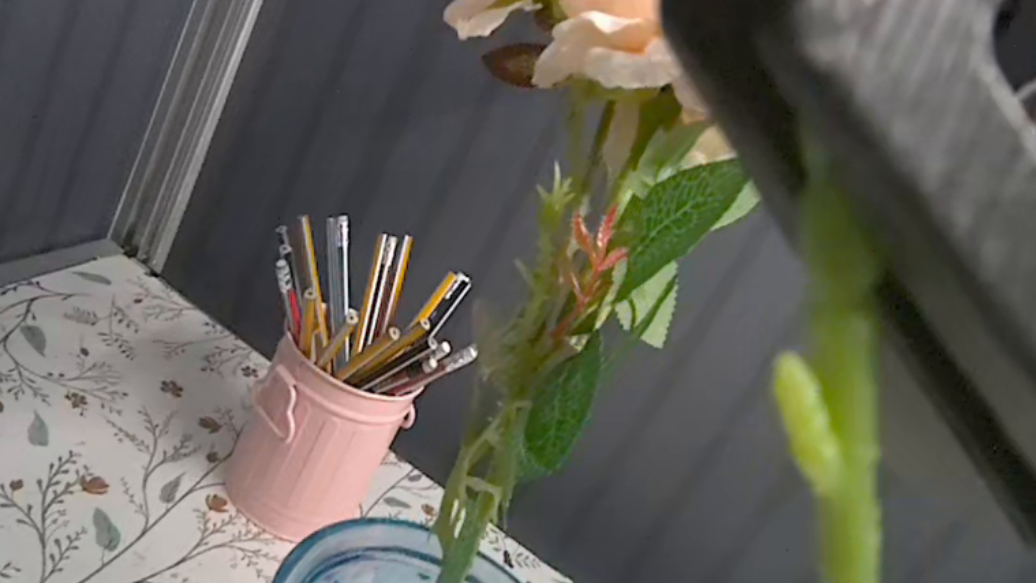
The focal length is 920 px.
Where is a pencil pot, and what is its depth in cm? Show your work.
Pixel: (320, 430)
Edge pixels: (244, 419), (369, 481)
Size in pixels = √((369 - 244)² + (481 - 419)²) = 140 px
True size ≈ 8.6 cm
Depth = focal length × true size / size in pixels = 920 × 8.6 / 140 = 56.5 cm
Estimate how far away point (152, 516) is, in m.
0.55
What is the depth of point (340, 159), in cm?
77.0
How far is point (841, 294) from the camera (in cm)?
6.8
